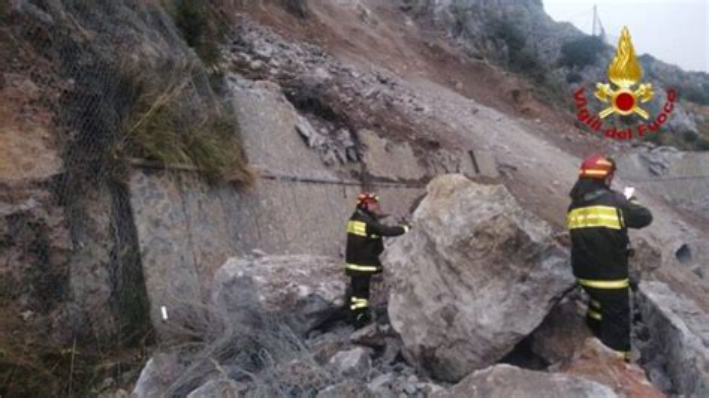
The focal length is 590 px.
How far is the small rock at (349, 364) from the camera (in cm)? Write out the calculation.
Edge pixels: (328, 361), (370, 361)
Real size ≈ 28.9 cm
Size in the image = 370 - 328 = 42 px
Distance from the camera = focal length × real size / size in the image = 590 × 28.9 / 42 = 406.0 cm
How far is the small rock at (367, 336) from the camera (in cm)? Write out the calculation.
Edge pixels: (349, 336), (384, 336)
Real size ≈ 26.5 cm
Size in the image = 384 - 349 = 35 px
Distance from the camera = focal length × real size / size in the image = 590 × 26.5 / 35 = 446.7 cm
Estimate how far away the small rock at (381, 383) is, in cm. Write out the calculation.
Edge pixels: (367, 384), (392, 384)
Real size ≈ 16.3 cm
Size in the image = 392 - 367 = 25 px
Distance from the camera = focal length × real size / size in the image = 590 × 16.3 / 25 = 384.7 cm
